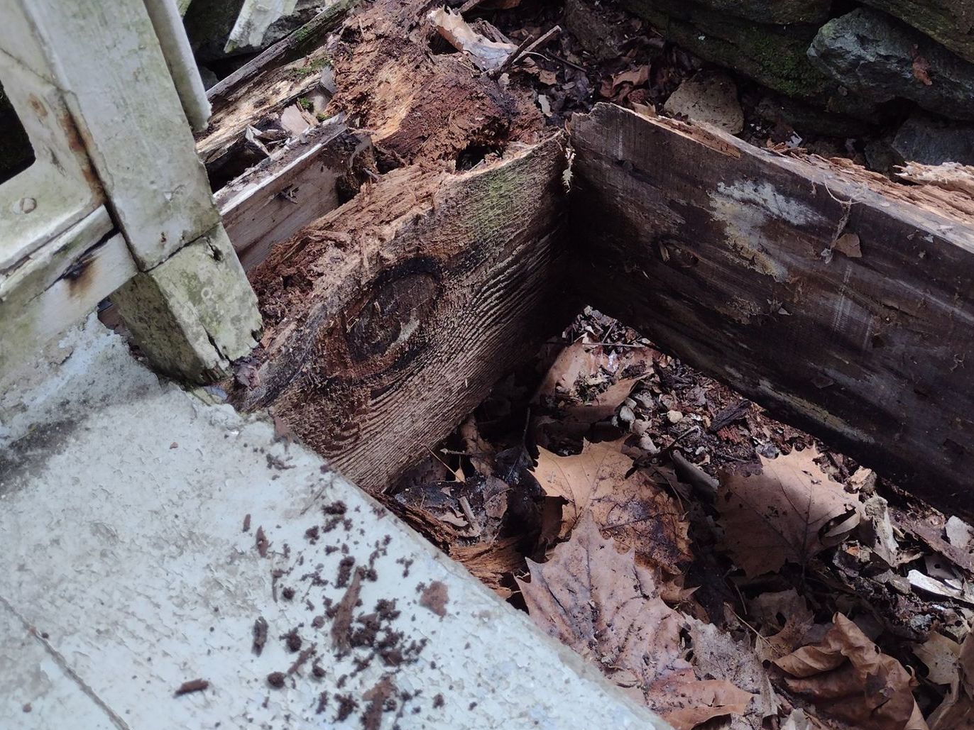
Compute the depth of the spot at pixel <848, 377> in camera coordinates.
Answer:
0.710 m
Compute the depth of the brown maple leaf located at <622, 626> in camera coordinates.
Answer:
0.662 m
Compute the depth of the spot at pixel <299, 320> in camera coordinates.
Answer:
0.620 m
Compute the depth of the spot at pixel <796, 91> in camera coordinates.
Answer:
1.272 m
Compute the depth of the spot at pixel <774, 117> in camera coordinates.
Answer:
1.310 m
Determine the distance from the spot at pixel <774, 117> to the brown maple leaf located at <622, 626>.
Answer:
0.763 m
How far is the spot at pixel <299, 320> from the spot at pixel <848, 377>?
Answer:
0.332 m
